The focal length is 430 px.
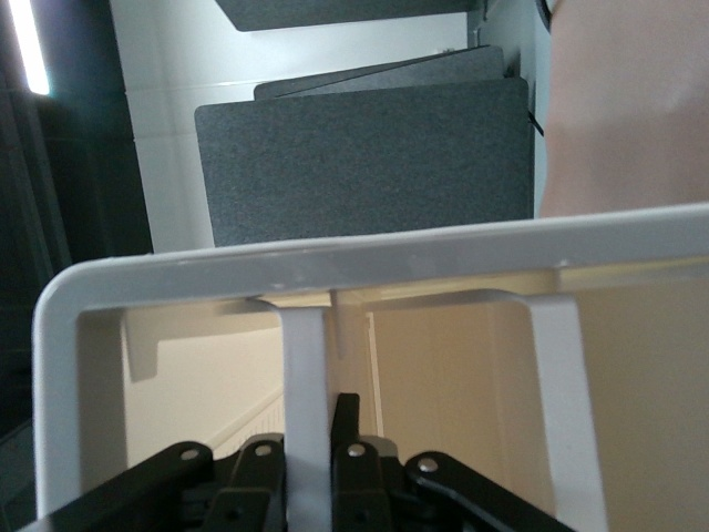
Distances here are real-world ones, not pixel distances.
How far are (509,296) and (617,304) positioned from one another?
0.057m

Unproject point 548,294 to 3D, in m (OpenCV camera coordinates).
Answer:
(0.051, 0.006, 0.115)

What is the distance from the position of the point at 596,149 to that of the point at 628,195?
0.069m

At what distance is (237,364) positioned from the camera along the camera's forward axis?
23.6 centimetres

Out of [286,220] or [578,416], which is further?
[286,220]

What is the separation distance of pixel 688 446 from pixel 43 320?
217mm

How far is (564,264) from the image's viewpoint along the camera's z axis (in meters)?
0.110

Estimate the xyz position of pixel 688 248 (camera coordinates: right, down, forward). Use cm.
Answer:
(8.4, -0.6, 10.8)

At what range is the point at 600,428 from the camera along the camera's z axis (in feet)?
0.515

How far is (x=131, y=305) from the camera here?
115 mm

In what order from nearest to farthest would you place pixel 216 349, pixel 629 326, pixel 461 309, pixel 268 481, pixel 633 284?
1. pixel 268 481
2. pixel 633 284
3. pixel 629 326
4. pixel 216 349
5. pixel 461 309

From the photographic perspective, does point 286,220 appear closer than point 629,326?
No

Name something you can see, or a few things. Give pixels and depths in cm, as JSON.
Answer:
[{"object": "white strip", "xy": [305, 367], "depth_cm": 11.6}]

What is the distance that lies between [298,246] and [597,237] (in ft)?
0.252

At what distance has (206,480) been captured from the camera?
0.107 metres

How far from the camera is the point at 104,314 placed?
119 millimetres

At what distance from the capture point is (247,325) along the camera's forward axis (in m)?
0.237

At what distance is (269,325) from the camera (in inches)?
10.42
